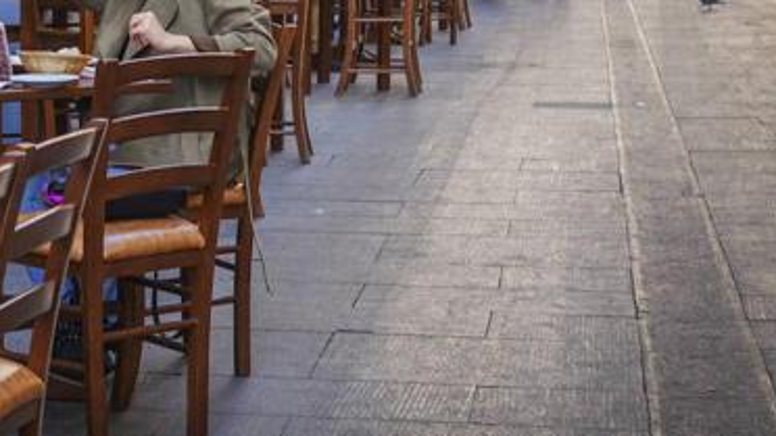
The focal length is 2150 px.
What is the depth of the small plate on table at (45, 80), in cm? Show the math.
Edge pixels: (10, 79), (80, 79)
Physical size ~ 20.2 cm
Apparent size = 80 - 10 = 70 px
Distance from the camera = focal length * physical size / apparent size = 2150 * 20.2 / 70 = 620.4 cm
